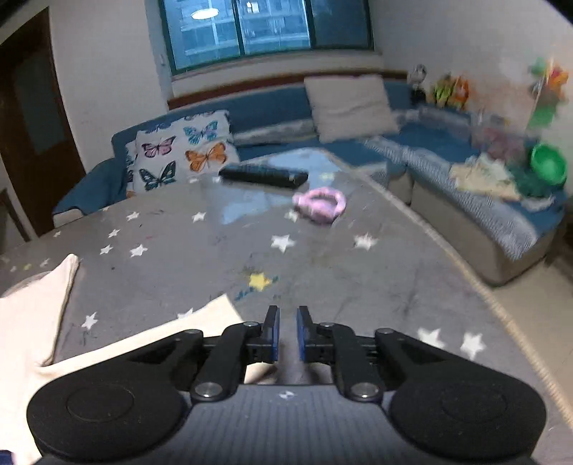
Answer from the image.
**Does the point at (361, 291) or the blue sofa seen at (272, 104) sit farther from the camera?**
blue sofa seen at (272, 104)

**Does the point at (389, 55) or the point at (237, 112) sit farther from the camera?**
point at (389, 55)

**Does the point at (167, 224) or the point at (360, 328) sit farther from the camera?**
point at (167, 224)

